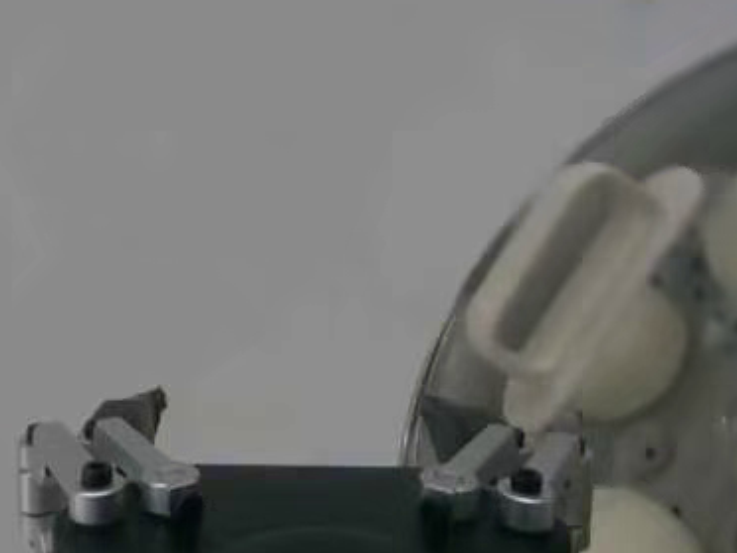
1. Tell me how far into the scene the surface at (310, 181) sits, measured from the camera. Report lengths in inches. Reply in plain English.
The surface at (310, 181) sits 22.4 inches from the camera.
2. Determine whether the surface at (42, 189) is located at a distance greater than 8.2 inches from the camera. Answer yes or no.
yes
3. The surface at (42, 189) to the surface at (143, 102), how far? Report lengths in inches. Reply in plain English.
The surface at (42, 189) and the surface at (143, 102) are 4.4 inches apart.
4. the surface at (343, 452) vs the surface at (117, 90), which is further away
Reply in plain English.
Of the pair the surface at (343, 452) and the surface at (117, 90), the one farther out is the surface at (343, 452).
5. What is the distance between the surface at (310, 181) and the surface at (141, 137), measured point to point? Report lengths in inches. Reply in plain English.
Measured point to point, the surface at (310, 181) and the surface at (141, 137) are 5.9 inches apart.
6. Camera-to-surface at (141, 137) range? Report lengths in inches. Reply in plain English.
The camera is separated from the surface at (141, 137) by 20.6 inches.
